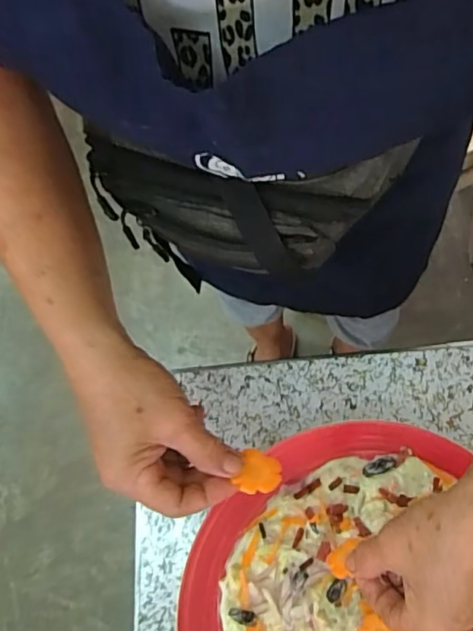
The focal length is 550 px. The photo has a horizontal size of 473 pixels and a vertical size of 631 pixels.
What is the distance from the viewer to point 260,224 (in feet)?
1.30

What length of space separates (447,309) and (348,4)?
105.5 centimetres

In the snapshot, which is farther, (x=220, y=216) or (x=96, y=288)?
(x=220, y=216)

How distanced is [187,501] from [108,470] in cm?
5.1

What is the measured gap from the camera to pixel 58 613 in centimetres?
110.1

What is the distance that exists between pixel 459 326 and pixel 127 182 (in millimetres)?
926

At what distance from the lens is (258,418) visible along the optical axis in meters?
0.45

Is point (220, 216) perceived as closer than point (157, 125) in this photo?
No

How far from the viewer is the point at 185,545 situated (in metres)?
0.43

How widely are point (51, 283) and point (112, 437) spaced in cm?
9.4

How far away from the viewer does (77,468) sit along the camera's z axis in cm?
120.8

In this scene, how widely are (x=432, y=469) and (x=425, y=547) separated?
12.5 centimetres

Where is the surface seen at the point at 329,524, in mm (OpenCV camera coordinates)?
(69, 153, 384)

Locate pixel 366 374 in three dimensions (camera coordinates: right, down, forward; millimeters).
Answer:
(111, 51, 452)

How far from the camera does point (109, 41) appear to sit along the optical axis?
246 millimetres

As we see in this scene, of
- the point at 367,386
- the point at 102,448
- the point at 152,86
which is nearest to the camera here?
the point at 152,86

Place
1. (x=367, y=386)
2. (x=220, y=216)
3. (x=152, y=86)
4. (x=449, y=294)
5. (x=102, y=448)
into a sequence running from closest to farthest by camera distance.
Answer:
(x=152, y=86) → (x=102, y=448) → (x=220, y=216) → (x=367, y=386) → (x=449, y=294)

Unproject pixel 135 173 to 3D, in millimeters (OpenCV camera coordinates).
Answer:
(-68, -99, 420)

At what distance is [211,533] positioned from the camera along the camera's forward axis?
399 mm

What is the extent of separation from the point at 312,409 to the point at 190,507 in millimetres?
146

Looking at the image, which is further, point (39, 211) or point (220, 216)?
point (220, 216)

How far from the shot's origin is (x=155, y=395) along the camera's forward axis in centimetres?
32.9

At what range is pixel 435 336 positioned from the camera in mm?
1152
